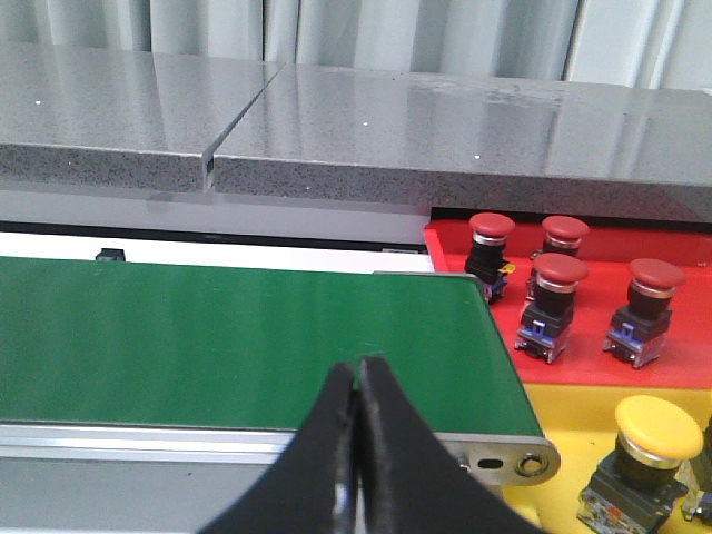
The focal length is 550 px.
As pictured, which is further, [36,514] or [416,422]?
[36,514]

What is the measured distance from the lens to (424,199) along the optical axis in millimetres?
536

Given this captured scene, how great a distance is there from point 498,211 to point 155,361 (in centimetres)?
37.9

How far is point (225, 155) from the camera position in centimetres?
51.8

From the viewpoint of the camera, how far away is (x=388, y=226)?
1.860 ft

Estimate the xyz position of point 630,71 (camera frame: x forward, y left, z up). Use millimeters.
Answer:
(1070, -537, 353)

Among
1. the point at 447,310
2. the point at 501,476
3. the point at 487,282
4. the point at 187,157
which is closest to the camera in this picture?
the point at 501,476

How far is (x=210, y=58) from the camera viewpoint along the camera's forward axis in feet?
3.449

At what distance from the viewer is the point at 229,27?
105.3 cm

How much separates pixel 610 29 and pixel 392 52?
410 mm

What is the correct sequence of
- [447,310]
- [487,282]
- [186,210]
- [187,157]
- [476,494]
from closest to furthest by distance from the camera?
[476,494] < [447,310] < [487,282] < [187,157] < [186,210]

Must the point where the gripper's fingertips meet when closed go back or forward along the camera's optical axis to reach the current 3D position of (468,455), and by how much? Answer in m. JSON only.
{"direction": "forward", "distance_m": 0.137}

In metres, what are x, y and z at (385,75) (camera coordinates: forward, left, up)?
(1.019, -0.061, 0.332)

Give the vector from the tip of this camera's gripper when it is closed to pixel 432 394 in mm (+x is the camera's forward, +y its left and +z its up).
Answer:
(164, -38, -40)

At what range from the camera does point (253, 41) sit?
41.87 inches

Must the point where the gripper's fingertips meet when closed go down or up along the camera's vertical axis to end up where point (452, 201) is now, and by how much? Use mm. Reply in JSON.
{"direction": "up", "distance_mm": 83}

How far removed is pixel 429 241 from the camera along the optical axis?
0.531 m

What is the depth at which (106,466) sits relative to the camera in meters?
0.255

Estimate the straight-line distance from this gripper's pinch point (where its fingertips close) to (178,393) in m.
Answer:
0.179

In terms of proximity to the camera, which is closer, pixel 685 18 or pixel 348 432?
pixel 348 432

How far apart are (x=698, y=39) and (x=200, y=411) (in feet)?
3.813

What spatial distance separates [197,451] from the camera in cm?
25.2

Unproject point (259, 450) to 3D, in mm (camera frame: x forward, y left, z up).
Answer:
(253, 43, -90)

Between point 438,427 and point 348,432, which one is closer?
point 348,432

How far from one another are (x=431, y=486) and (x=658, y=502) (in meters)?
0.252

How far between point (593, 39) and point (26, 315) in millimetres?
1072

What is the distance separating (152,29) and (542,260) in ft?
3.112
